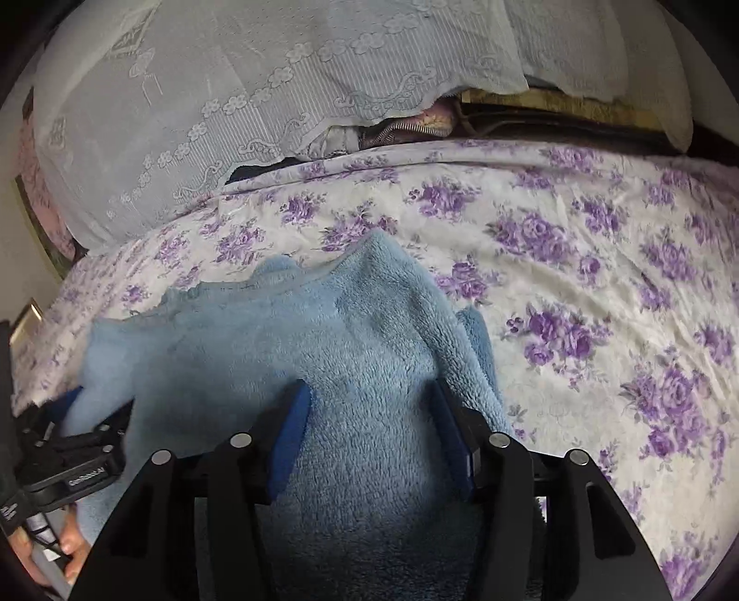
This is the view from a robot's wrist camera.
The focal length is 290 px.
Query: quick q: the spot at (447, 462) farther from cam than the spot at (584, 162)? Return a boolean.
Result: False
Query: Give me the range from the camera to the spot at (444, 342). Answer in cm.
Result: Roughly 12 cm.
Query: Which is at a greater distance from the camera, the spot at (198, 234) or the spot at (264, 435)?
Result: The spot at (198, 234).
Query: I need to know if the spot at (419, 72) is closer than 21 cm to the camera. Return a boolean.
Result: False
Query: The spot at (419, 72) and the spot at (264, 435): distance? Answer in cm.
Result: Roughly 47 cm.
Query: is the spot at (410, 144) closer than 21 cm to the camera
Return a boolean.
Result: False
